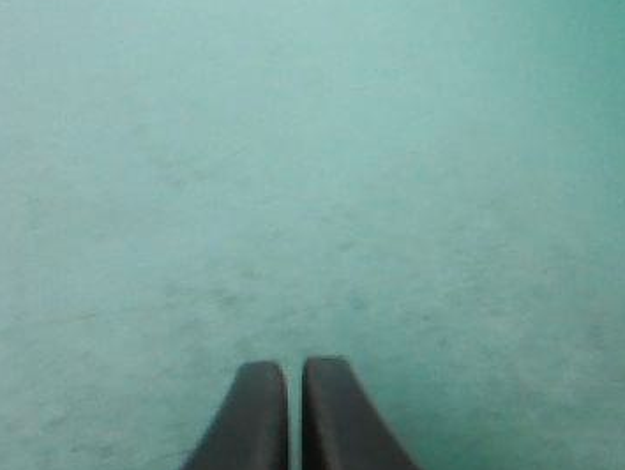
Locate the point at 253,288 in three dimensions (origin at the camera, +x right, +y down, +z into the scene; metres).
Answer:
(-0.023, 0.021, 0.341)

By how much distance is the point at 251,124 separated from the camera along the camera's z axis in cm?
37.4

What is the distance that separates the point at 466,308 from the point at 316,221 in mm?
71

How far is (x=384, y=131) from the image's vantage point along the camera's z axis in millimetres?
392

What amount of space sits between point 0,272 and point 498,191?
0.21 meters

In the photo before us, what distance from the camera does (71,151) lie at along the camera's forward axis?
0.34 meters

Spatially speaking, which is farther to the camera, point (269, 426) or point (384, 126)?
point (384, 126)

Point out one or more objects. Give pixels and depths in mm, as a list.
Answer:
- teal-green cover [258, 80]: 386 mm

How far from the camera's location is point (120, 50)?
364 mm

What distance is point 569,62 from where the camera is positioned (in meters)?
0.43

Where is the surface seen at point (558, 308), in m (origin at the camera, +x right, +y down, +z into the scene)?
(0.102, 0.030, 0.369)

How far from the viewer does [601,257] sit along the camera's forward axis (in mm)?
378

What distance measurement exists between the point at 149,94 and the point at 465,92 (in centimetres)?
14.8

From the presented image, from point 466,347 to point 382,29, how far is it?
0.519 ft

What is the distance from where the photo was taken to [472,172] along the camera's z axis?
393 millimetres

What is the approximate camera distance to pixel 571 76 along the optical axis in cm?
42.2
